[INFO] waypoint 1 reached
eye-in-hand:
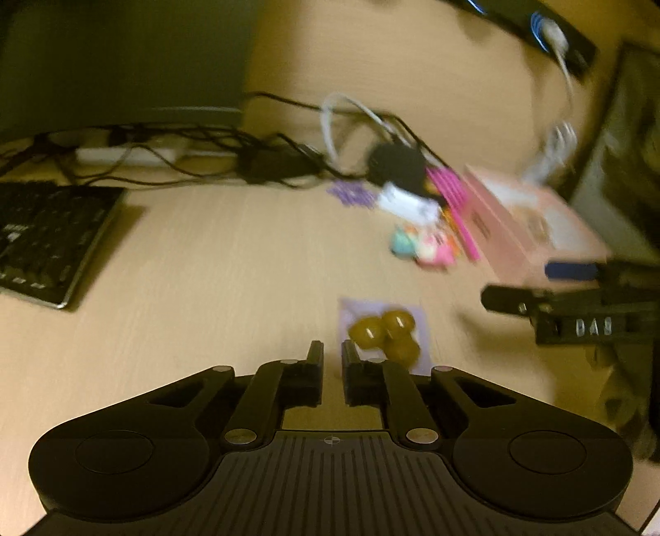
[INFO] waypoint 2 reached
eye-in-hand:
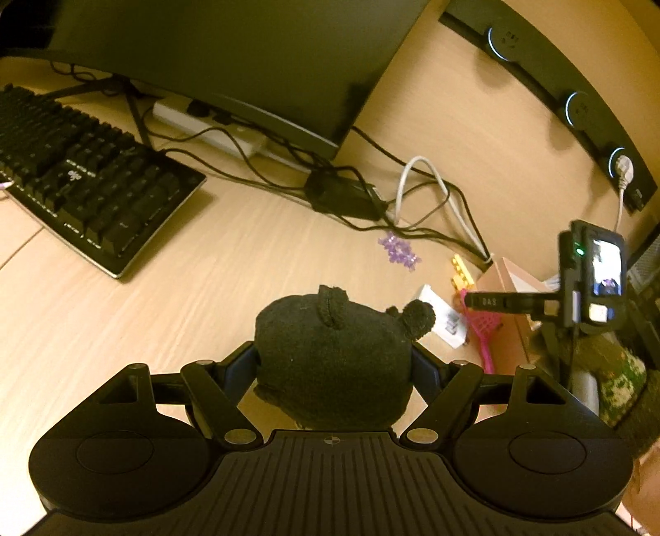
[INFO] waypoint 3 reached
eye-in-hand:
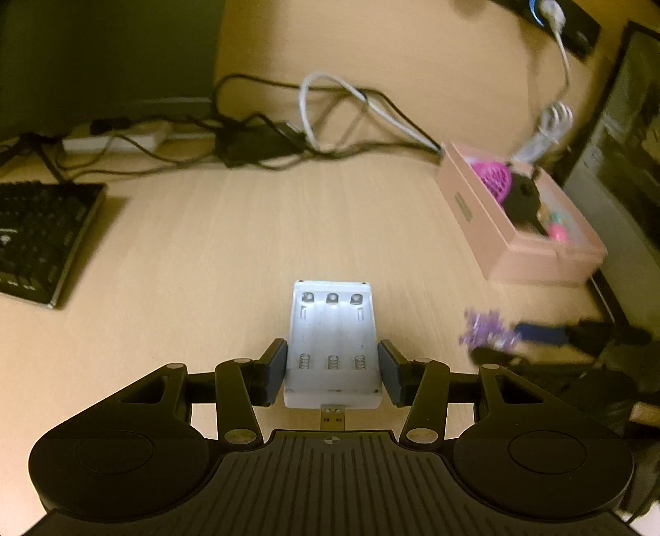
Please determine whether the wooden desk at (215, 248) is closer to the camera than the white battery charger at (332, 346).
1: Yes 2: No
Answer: 2
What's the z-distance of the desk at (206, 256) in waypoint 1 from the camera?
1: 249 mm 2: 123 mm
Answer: 1
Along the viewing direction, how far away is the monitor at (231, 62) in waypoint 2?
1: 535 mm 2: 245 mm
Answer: 2
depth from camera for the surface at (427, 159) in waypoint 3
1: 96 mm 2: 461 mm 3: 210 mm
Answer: 2
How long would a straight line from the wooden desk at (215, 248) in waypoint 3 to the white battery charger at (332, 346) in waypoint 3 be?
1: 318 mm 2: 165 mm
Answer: 2
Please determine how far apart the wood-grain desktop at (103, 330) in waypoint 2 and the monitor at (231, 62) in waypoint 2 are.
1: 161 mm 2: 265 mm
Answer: 2
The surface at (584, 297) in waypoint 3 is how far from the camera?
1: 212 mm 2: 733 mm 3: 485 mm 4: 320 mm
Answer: 4
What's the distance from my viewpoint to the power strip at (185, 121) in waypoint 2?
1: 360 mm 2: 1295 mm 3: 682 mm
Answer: 1
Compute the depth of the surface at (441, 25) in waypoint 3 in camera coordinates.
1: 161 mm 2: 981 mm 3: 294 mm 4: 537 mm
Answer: 3
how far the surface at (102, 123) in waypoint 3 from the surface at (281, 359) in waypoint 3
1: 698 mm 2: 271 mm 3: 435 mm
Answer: 3
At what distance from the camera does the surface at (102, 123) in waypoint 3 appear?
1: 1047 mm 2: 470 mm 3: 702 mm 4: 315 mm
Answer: 4
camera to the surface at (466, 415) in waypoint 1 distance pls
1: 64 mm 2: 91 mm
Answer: 1
